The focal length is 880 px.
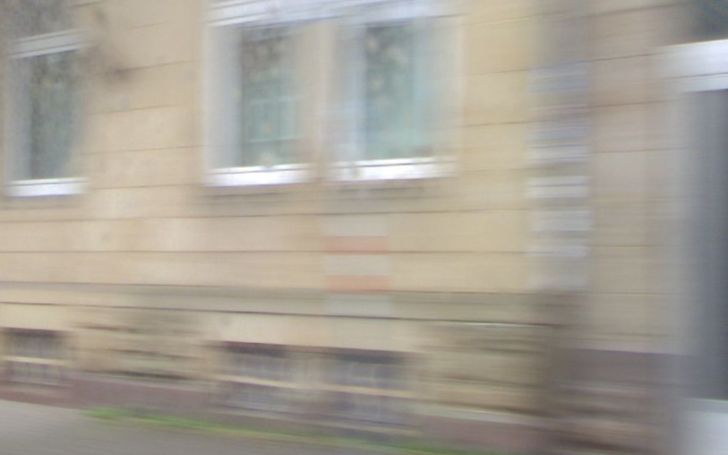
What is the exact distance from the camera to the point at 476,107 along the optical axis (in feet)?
20.8

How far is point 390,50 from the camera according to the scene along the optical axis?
7.19 metres

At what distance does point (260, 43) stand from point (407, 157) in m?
1.75

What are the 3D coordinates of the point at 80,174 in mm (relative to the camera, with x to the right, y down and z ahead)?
(-2528, -461, 7584)

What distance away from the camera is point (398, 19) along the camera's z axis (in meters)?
4.64

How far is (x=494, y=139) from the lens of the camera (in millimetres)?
6292

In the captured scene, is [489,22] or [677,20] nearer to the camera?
[677,20]

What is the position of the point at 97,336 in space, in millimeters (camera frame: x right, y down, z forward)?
(-2308, 909, 7365)

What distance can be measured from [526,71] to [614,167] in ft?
2.77

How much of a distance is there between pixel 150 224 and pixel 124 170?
0.55 metres

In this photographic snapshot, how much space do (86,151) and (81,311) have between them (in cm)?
137

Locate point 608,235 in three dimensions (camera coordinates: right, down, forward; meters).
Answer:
(1.52, 0.05, 6.00)

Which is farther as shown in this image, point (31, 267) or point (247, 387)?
point (31, 267)

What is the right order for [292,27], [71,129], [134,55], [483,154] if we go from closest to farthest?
[292,27]
[483,154]
[134,55]
[71,129]

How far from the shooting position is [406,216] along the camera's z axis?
6495mm

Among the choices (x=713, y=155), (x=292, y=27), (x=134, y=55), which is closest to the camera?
(x=292, y=27)

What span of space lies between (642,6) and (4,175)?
565cm

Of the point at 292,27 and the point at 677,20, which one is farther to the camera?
the point at 677,20

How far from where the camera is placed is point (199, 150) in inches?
283

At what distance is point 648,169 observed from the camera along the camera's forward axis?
234 inches

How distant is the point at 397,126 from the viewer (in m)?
7.19

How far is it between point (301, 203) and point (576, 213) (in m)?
1.97

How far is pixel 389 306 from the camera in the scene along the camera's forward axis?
6479 mm
